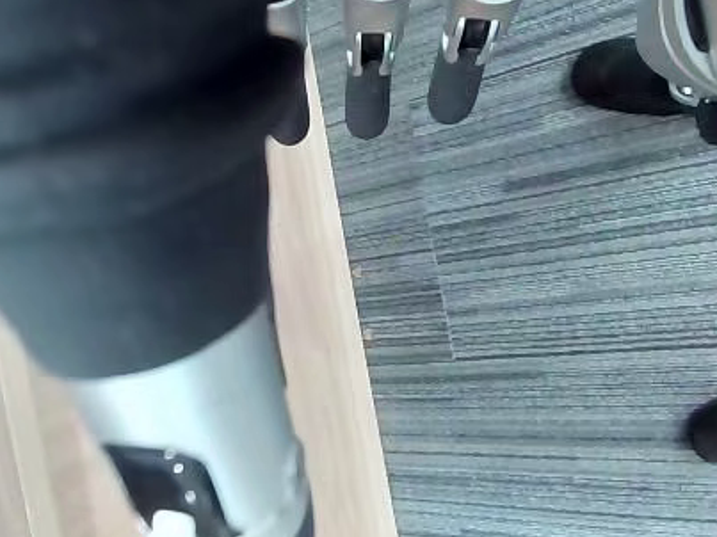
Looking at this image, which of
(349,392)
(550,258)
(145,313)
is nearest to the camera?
(145,313)

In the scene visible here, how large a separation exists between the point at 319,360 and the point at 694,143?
45.5 cm

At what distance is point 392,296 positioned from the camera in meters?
0.69

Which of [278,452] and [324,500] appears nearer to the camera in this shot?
[278,452]

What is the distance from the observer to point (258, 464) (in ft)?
0.20

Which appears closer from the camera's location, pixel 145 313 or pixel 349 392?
pixel 145 313

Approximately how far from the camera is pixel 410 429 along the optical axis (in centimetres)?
70.5

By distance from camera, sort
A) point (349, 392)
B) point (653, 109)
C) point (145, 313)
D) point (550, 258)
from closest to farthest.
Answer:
point (145, 313) < point (653, 109) < point (550, 258) < point (349, 392)

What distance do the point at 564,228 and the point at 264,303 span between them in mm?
588

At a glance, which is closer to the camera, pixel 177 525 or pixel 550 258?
pixel 177 525

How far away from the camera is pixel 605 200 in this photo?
58.1 cm

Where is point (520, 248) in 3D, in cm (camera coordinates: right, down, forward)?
(17.7, -2.3, 62.0)

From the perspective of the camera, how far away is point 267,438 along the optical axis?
0.199 feet

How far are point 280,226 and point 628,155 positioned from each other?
1.275 ft

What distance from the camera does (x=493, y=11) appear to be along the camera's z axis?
126 millimetres

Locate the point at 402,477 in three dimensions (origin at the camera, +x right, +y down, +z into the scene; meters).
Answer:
(0.055, 0.271, 0.718)

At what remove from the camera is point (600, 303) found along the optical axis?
1.962 ft

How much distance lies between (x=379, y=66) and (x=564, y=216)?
496 millimetres

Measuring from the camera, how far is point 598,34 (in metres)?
0.56

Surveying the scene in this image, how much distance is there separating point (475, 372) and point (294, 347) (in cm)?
22.3

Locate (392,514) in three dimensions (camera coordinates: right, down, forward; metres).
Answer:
(0.042, 0.325, 0.728)

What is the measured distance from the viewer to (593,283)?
0.60 meters

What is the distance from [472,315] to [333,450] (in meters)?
0.24
